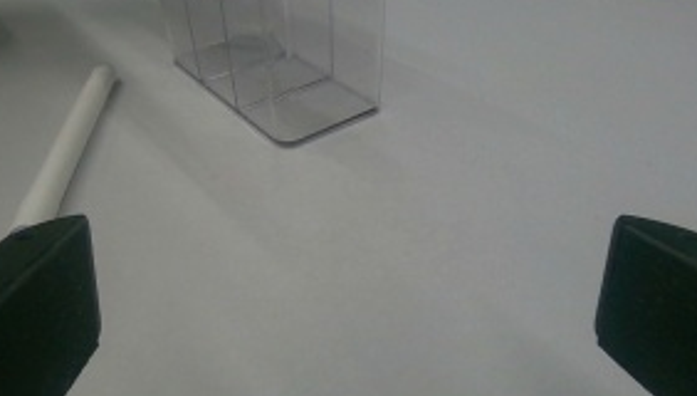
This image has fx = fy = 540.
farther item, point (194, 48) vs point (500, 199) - Point (194, 48)
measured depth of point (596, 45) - 13.2 inches
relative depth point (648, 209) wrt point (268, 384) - 2.6 inches
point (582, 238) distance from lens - 7.9 inches
